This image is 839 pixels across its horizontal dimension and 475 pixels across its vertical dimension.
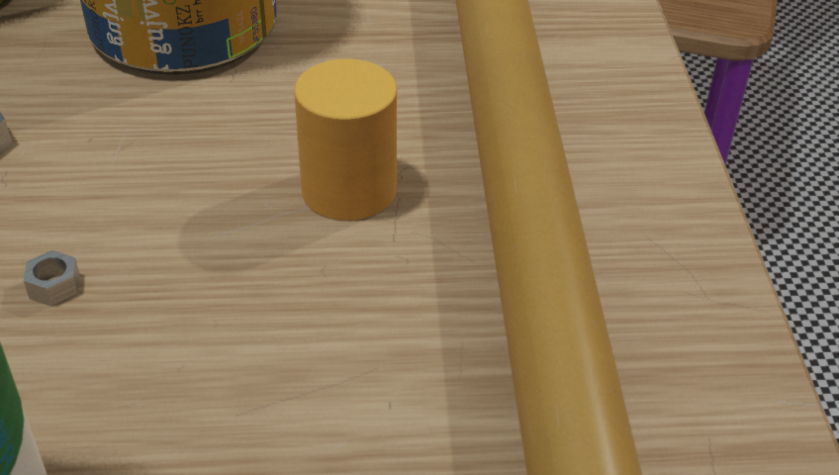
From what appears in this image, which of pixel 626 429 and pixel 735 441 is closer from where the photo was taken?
pixel 626 429

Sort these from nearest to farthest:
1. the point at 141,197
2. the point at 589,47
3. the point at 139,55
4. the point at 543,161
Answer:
the point at 543,161 → the point at 141,197 → the point at 139,55 → the point at 589,47

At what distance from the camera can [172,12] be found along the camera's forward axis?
0.357 m

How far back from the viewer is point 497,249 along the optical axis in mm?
295

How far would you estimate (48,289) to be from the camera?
0.968 feet

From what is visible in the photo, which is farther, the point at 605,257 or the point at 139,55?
the point at 139,55

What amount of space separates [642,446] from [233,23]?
194mm

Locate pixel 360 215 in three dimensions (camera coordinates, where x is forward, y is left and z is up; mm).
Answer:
(325, 17, 6)

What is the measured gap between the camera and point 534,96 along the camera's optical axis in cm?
33.1

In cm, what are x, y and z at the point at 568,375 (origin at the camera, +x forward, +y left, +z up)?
(25.2, -3.3, -3.1)

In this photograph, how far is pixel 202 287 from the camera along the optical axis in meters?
0.305

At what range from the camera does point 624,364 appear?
0.944ft

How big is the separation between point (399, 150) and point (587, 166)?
0.058 m

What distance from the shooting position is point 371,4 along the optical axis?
413 millimetres

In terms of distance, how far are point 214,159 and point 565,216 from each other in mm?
115

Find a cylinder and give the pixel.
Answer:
[346,138]

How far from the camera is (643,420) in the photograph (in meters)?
0.275

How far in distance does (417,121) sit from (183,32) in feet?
0.265
